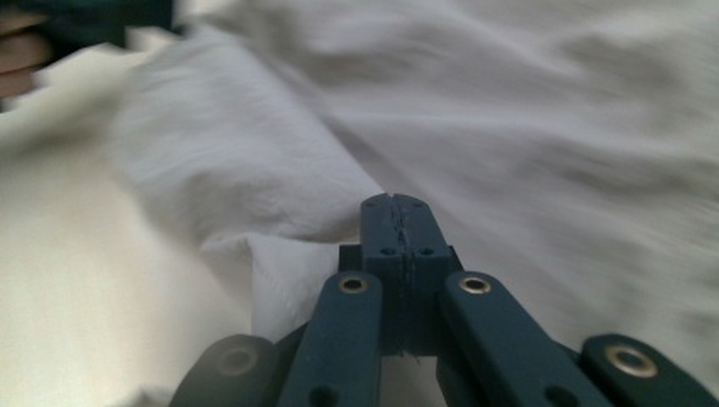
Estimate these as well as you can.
3D dist the spot at pixel [321, 211] to the spot at pixel [94, 172] (millimeters):
164
the spot at pixel [85, 199]–the spot at pixel [485, 107] distance (millimeters):
223
deeper object, the spot at pixel [94, 172] vs the spot at pixel [485, 107]:
spot at pixel [94, 172]
measured distance the spot at pixel [319, 178] to the spot at pixel [675, 107] (millimeters):
138
the spot at pixel [187, 333] depth from viewpoint (millimeters):
147
far object the spot at pixel [675, 107] vs the spot at pixel [85, 199]:
spot at pixel [85, 199]
